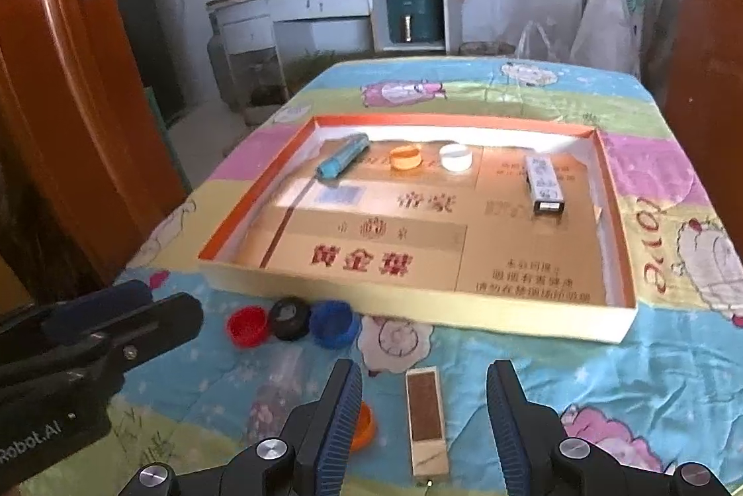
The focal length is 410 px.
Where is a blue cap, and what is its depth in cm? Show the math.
Pixel: (334, 322)
Edges: (332, 349), (336, 300)
Size in the image = √((336 - 332)² + (349 - 300)²) = 49 px
Real size ≈ 3.1 cm
Depth = focal length · real size / size in the image = 410 · 3.1 / 49 = 25.9 cm
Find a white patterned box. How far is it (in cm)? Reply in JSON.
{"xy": [544, 183], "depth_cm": 32.5}
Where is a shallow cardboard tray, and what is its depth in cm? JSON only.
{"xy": [422, 305], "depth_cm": 24.2}
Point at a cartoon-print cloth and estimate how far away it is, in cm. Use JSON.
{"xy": [687, 342], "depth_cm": 22.7}
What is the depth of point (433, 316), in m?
0.247
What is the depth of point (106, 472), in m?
0.178
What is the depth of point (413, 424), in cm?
19.2
